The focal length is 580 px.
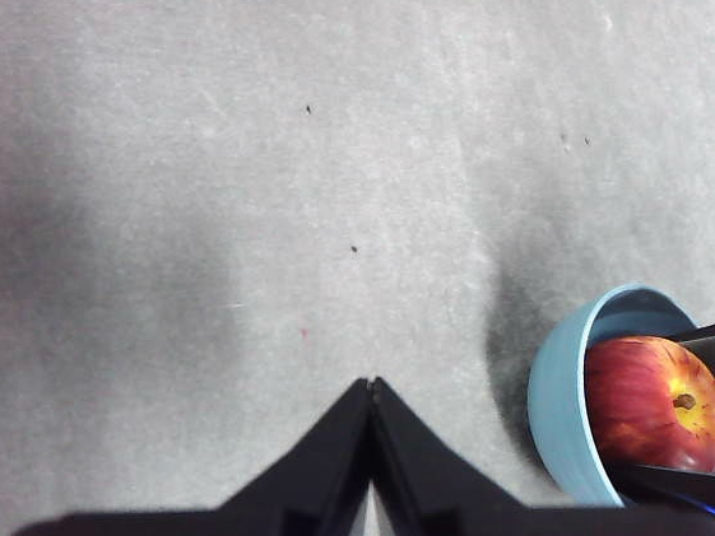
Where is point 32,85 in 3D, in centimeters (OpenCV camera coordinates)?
(-12.2, -6.9, 22.2)

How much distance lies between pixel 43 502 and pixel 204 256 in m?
0.10

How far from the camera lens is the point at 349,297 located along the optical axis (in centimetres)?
26.7

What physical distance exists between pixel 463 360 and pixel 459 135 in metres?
0.13

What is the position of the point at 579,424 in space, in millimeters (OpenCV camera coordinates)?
(94, 67, 243)

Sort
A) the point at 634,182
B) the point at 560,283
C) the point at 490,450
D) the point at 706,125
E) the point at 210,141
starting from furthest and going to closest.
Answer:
the point at 706,125 → the point at 634,182 → the point at 560,283 → the point at 490,450 → the point at 210,141

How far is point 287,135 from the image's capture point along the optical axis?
10.83 inches

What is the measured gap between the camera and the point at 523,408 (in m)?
0.30

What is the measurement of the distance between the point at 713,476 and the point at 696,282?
0.24 meters

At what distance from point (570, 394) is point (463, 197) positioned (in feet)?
0.41

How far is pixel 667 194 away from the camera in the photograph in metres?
0.44

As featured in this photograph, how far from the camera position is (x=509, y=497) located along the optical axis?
8.1 cm

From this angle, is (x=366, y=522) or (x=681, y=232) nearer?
(x=366, y=522)

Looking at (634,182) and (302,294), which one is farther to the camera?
(634,182)

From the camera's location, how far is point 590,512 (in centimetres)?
5.6

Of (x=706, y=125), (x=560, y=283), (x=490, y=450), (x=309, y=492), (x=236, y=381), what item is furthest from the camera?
(x=706, y=125)

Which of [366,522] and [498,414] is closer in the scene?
[366,522]

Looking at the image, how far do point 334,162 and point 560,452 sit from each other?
0.564 ft

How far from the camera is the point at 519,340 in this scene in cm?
31.5

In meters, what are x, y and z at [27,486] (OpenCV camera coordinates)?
(-0.104, 0.069, 0.185)

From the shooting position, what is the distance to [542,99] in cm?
38.9

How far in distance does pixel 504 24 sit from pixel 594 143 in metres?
0.10

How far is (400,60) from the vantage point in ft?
1.08
